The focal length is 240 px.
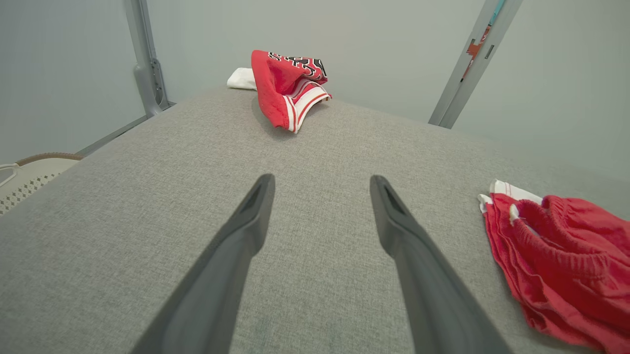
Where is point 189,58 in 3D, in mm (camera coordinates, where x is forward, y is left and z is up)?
(806, 423, 376)

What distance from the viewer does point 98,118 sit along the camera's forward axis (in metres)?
0.644

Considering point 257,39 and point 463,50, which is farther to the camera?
point 257,39

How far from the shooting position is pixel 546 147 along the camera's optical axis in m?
0.696

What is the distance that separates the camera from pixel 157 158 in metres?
0.261

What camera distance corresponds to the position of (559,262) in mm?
167

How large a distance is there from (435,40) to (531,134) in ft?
1.328

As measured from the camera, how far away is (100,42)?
23.44 inches

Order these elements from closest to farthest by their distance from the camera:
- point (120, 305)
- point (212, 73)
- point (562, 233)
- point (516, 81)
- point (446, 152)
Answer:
1. point (120, 305)
2. point (562, 233)
3. point (446, 152)
4. point (516, 81)
5. point (212, 73)

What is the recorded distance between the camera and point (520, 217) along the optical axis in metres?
0.227

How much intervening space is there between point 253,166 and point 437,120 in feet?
2.166

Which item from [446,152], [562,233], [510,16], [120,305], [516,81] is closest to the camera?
[120,305]

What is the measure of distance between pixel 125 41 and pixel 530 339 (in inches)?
38.93

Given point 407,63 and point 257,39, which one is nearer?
point 407,63

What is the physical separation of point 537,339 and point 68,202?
0.404 meters

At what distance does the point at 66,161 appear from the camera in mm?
516

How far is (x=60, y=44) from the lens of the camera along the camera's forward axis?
0.509 meters

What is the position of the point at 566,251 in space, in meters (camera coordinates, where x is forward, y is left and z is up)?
(0.174, -0.193, -0.064)

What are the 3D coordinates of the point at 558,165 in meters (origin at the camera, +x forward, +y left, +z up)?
(0.399, -0.422, 0.006)

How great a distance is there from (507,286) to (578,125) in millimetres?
761

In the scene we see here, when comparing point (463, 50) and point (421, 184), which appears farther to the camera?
point (463, 50)

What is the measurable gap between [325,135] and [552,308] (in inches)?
10.75

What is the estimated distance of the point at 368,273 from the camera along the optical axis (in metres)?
0.192
